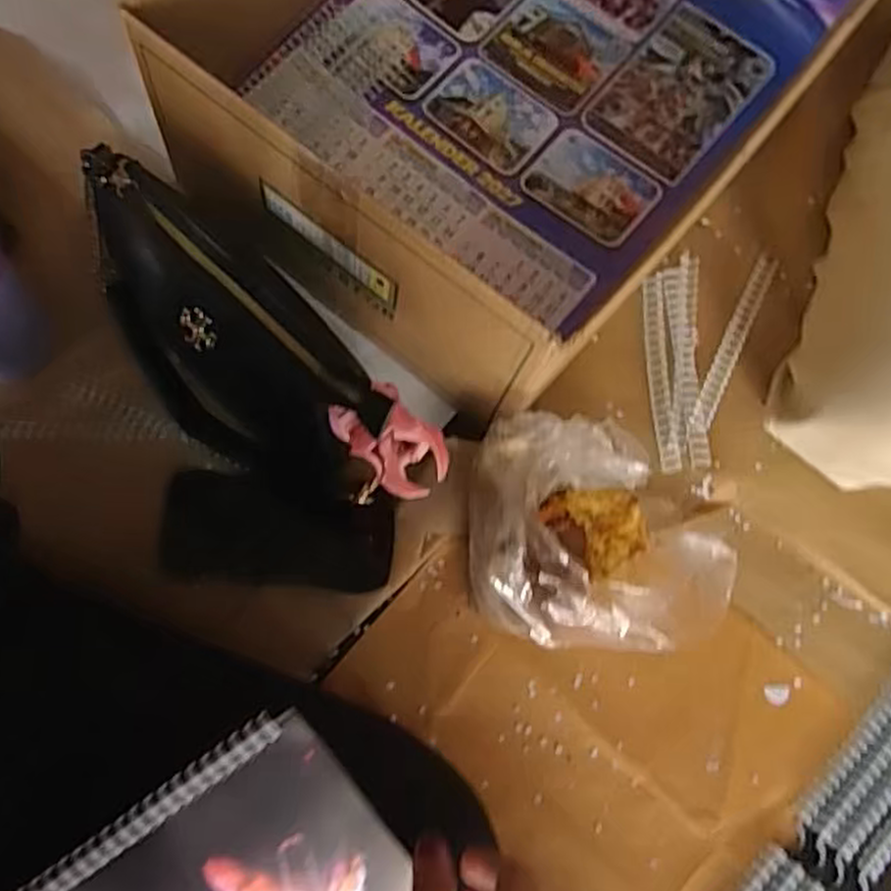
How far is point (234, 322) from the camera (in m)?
0.471
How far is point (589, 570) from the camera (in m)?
0.466
